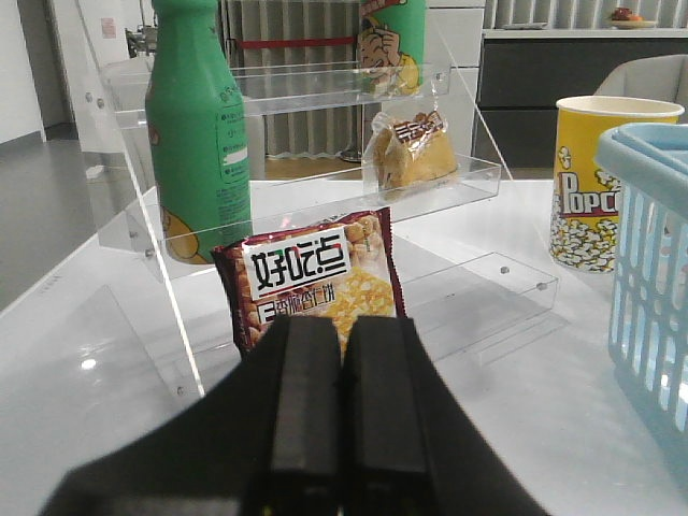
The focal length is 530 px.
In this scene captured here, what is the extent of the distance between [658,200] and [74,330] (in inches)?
18.75

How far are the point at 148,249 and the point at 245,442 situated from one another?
12.42 inches

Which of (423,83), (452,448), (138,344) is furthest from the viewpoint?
(423,83)

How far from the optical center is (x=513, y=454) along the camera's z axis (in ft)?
1.136

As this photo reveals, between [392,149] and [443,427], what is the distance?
417mm

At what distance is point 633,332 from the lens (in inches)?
14.85

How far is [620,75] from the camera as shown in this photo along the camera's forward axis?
157.4cm

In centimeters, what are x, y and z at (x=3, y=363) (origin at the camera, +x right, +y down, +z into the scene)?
(-28.3, 10.8, 44.0)

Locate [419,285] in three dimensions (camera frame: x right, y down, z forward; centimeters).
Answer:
(8.0, 5.5, 56.5)

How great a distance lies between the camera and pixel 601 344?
46.2 cm

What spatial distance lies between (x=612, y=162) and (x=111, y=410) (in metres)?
0.388

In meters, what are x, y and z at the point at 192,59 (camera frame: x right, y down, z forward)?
(-0.097, -0.112, 0.340)

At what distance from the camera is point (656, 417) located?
1.157ft

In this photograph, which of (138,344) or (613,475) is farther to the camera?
(138,344)

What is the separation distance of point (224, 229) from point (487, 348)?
248 millimetres

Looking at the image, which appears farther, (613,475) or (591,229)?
(591,229)

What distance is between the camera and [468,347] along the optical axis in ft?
1.506

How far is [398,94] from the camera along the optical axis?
528 millimetres

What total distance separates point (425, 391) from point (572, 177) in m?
0.535

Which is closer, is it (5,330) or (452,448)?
(452,448)

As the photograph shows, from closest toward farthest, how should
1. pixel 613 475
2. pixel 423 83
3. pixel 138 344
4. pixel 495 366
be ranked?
pixel 613 475
pixel 495 366
pixel 138 344
pixel 423 83

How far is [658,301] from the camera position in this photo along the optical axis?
34.0 cm

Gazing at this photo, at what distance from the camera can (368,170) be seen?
0.516 m
